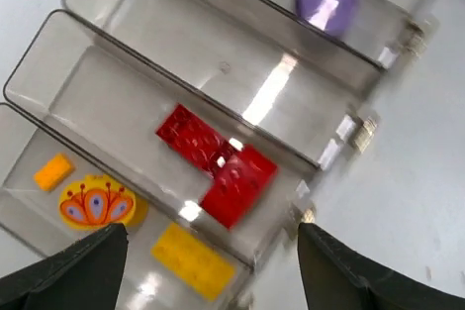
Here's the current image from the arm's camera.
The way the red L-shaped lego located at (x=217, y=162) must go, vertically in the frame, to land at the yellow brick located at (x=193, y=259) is down.
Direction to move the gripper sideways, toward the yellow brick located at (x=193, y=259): left.
